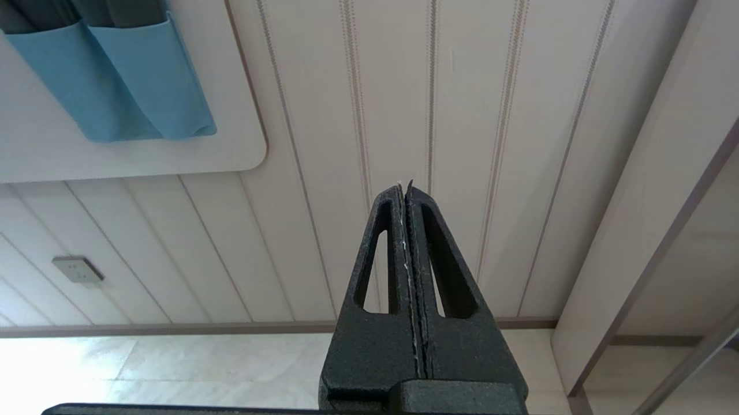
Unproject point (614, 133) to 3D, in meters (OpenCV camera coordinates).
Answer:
(0.446, -0.149, 0.680)

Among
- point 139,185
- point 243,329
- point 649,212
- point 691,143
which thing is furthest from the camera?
point 243,329

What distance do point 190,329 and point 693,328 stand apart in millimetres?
1369

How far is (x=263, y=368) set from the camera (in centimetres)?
102.3

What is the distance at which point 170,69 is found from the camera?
56.5cm

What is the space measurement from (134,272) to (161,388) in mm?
331

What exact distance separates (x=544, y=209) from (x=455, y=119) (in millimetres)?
301

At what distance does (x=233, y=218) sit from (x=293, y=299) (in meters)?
0.31

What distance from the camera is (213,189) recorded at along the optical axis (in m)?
0.78

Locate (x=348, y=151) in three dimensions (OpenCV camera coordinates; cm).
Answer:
(-4.1, -12.0, 71.9)

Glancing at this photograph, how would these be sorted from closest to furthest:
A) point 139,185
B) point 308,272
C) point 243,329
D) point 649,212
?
point 649,212 → point 139,185 → point 308,272 → point 243,329

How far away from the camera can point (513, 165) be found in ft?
2.40

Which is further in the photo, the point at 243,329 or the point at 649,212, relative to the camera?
the point at 243,329

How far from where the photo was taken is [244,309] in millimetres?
1052

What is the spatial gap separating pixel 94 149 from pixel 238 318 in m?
0.59

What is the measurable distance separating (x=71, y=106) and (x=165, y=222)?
1.011 feet

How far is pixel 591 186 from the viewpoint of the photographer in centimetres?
75.5

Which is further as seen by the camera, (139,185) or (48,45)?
(139,185)

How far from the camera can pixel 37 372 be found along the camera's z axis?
1.10 m

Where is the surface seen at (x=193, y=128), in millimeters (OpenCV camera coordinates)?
(-303, -148, 640)

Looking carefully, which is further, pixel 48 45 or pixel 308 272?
pixel 308 272

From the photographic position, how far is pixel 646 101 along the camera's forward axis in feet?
2.10

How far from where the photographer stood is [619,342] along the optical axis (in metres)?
1.00
